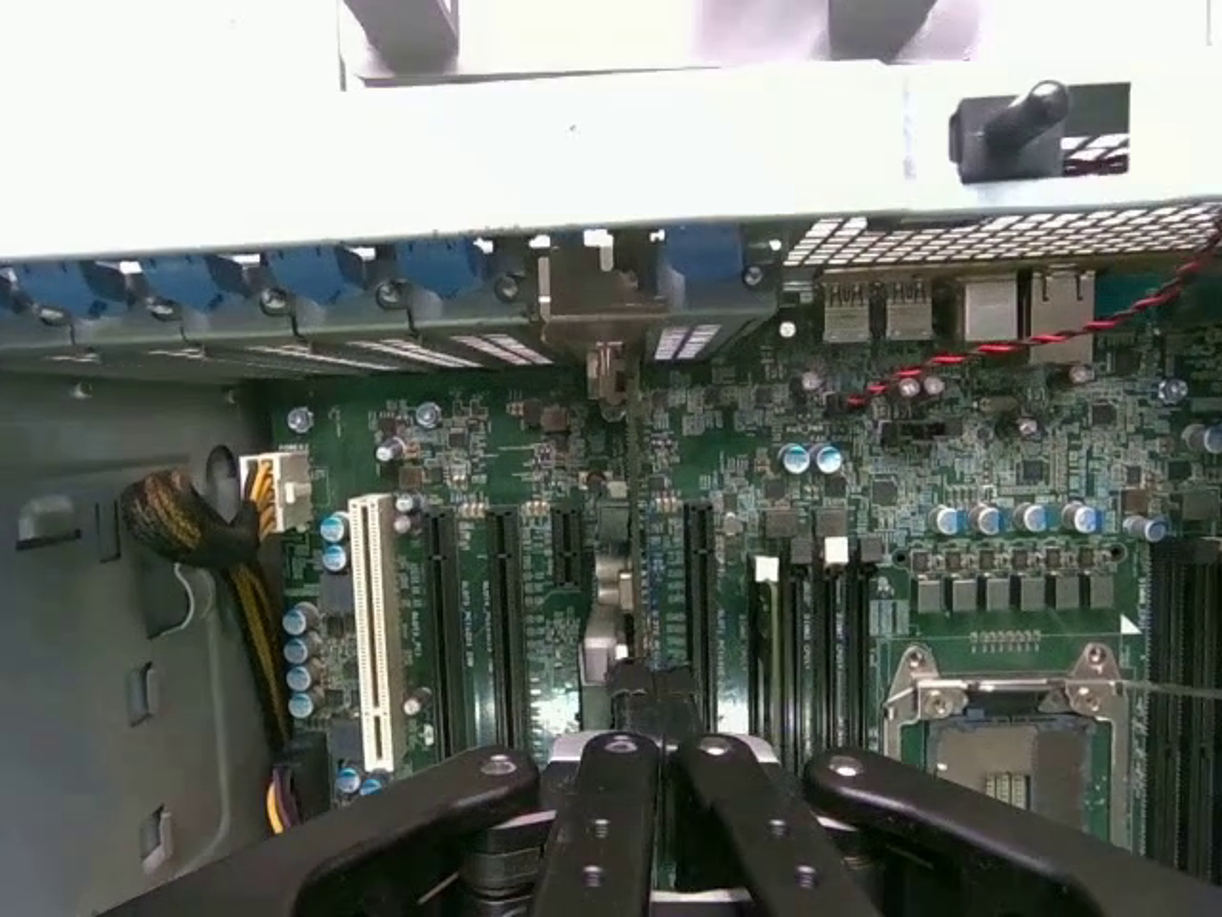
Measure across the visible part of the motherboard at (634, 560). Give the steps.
Actual span ≈ 28.6 cm
Opposite edges: (283, 557), (1200, 567)
Span in the image = sqrt((1200 - 283)^2 + (567 - 557)^2) = 917 px
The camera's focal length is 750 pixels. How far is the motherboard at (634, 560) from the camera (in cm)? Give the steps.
Distance = focal length * actual span / span in the image = 750 * 28.6 / 917 = 23.4 cm
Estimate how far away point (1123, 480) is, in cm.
22.9
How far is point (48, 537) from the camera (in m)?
0.159
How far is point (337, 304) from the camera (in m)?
0.127
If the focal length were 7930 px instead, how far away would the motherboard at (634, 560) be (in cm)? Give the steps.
Distance = focal length * actual span / span in the image = 7930 * 28.6 / 917 = 247.3 cm
